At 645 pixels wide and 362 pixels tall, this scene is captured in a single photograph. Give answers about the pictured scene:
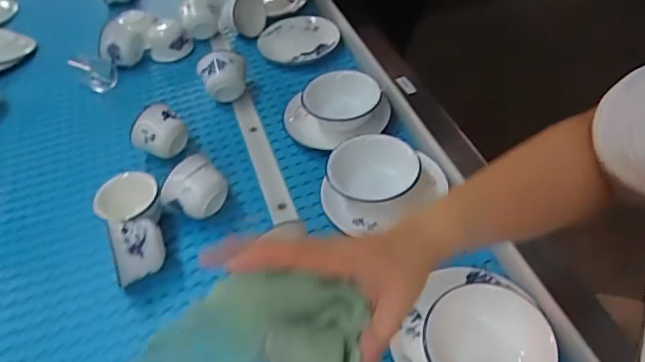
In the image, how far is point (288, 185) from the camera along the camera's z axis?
0.66 metres

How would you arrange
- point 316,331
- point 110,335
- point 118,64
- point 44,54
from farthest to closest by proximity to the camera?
point 44,54
point 118,64
point 110,335
point 316,331

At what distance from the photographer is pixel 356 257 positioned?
0.32 metres

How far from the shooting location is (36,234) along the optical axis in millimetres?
641

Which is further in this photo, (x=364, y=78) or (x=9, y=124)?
(x=9, y=124)

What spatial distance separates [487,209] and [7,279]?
0.56 metres

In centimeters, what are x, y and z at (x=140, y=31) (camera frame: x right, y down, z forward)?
(-33.3, -27.3, 89.3)

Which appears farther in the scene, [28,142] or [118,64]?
[118,64]

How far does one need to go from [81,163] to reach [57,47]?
0.38 m

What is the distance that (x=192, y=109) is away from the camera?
2.589 ft

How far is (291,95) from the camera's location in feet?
2.53

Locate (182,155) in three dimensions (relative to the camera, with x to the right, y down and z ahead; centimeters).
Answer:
(-20.9, -3.8, 72.8)

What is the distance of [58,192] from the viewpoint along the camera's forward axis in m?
0.70

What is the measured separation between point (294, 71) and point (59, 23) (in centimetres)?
57.9

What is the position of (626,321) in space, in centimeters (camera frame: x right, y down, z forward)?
(31.2, 14.4, 50.0)

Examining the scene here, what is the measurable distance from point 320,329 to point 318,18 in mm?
688

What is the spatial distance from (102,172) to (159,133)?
0.12m

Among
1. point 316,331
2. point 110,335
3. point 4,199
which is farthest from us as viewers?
point 4,199

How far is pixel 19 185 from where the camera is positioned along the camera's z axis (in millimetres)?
714

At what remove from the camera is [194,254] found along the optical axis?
593 mm

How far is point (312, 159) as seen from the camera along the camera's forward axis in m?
0.68

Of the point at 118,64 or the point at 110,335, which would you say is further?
the point at 118,64

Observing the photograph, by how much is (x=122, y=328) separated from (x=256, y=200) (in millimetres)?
216
